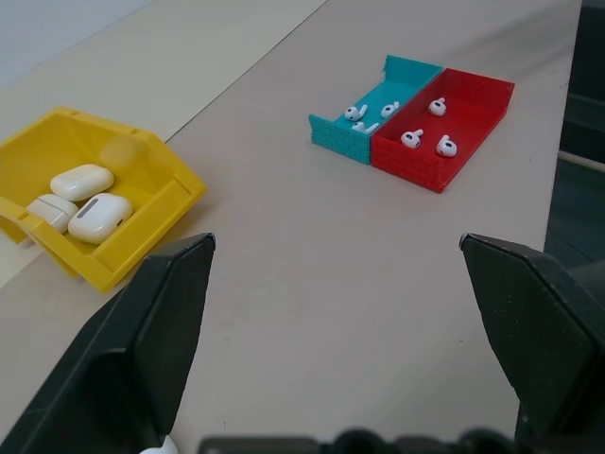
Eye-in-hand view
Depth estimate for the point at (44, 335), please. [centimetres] Depth: 26.6 cm.
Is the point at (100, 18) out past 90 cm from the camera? nope
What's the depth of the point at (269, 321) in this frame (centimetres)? Close to 25.1 cm.
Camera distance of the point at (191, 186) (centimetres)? I'd say 30.3 cm.
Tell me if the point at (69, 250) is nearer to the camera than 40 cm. yep
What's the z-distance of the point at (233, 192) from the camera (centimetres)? About 34.1 cm from the camera.
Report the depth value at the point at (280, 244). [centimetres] 29.4 cm from the camera.
